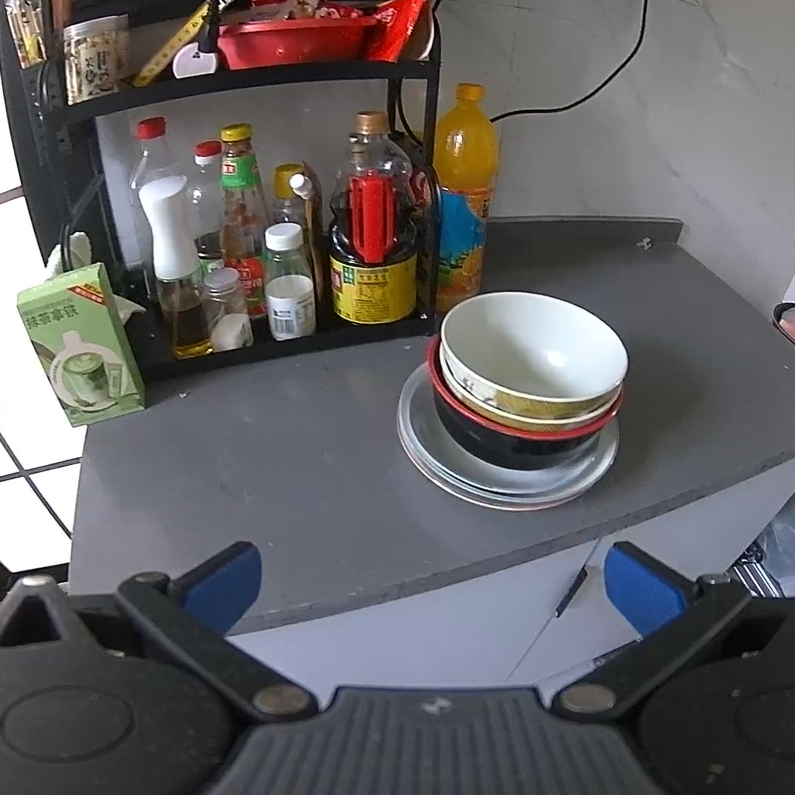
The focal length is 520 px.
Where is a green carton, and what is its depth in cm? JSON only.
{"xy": [72, 321], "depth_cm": 40.1}
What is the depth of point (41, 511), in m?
0.89
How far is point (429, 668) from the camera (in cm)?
62.3
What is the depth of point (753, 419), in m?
0.58
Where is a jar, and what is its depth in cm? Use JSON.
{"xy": [224, 300], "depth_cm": 51.5}
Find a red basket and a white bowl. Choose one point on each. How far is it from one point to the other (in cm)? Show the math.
Red basket: pixel (275, 42), depth ≈ 37.5 cm
White bowl: pixel (533, 357), depth ≈ 48.6 cm
Gap across the image ≈ 38.1 cm
Depth gap = 48.6 - 37.5 = 11.1 cm
Total distance = √(gap across the image² + depth gap²) = √(38.1² + 11.1²) = 39.7 cm
